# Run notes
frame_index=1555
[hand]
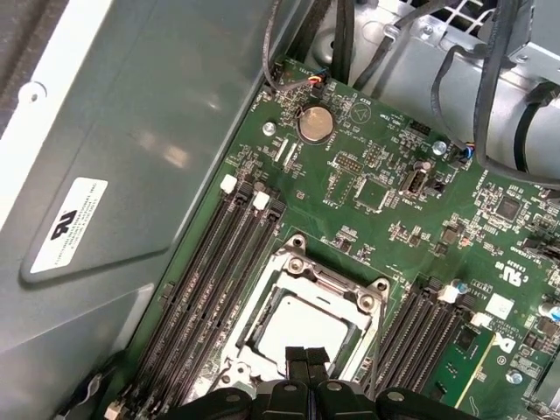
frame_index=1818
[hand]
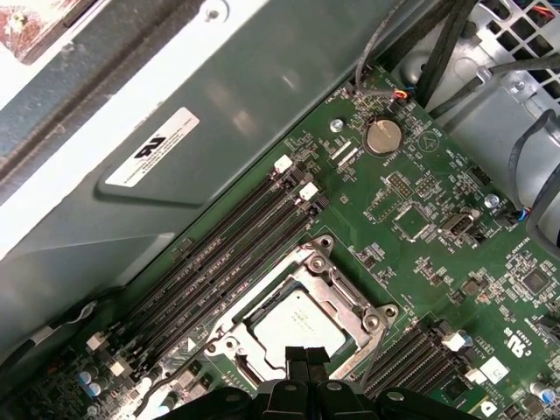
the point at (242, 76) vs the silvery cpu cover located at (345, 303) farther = The silvery cpu cover located at (345, 303).
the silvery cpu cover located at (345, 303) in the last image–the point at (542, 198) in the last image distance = 11.1 cm.
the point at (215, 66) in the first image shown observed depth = 14.3 cm.
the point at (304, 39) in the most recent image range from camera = 11.7 cm.
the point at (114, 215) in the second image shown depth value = 11.6 cm.
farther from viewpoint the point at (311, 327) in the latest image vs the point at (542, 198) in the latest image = The point at (311, 327) in the latest image.
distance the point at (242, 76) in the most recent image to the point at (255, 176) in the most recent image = 10.2 cm.
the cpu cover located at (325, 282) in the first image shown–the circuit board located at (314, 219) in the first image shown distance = 3.7 cm.
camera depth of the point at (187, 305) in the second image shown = 20.8 cm.
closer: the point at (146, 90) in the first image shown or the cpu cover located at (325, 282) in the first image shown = The point at (146, 90) in the first image shown.
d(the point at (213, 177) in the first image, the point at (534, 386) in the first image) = 22.4 cm.
